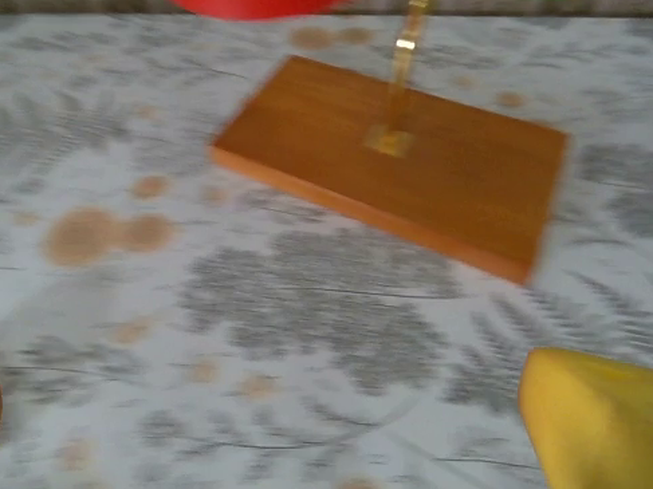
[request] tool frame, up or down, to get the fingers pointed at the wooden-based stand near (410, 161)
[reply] down
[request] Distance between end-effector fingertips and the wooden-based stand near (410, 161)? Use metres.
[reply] ~0.267 m
